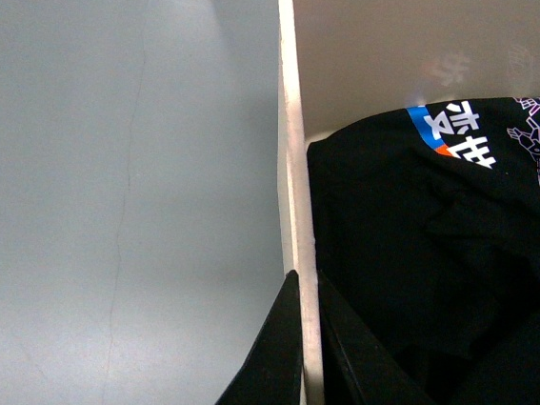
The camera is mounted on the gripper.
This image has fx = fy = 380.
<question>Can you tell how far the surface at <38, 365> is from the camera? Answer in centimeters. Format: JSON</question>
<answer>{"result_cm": 32}</answer>
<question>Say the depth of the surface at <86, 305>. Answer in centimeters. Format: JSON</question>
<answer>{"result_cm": 34}</answer>
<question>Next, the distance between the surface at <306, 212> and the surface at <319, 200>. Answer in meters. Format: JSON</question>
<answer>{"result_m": 0.19}</answer>
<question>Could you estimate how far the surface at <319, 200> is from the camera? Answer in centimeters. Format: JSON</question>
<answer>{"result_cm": 27}</answer>
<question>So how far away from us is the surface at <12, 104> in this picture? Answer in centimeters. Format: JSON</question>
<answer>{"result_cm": 42}</answer>
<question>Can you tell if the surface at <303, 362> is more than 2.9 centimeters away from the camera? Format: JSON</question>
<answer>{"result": true}</answer>
